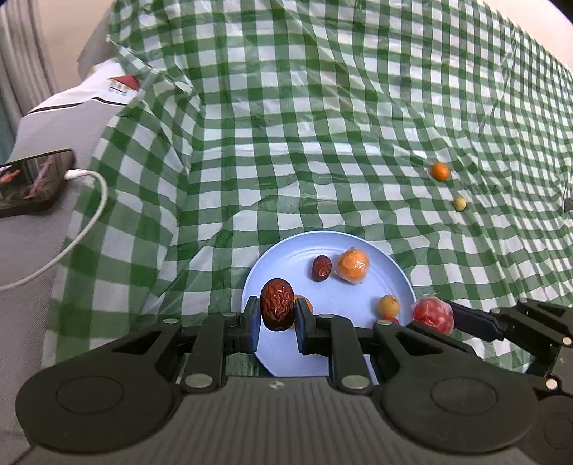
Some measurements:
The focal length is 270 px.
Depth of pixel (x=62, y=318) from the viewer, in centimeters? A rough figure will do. Approx. 15 cm.
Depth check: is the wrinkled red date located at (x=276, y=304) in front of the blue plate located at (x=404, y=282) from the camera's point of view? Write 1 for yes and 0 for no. 1
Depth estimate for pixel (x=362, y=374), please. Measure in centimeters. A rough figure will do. Approx. 6 cm.
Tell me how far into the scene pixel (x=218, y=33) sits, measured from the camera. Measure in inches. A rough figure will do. Approx. 15 in.
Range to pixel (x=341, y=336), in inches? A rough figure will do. Approx. 3 in.
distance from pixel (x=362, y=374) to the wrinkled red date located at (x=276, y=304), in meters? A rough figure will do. Approx. 0.08 m.
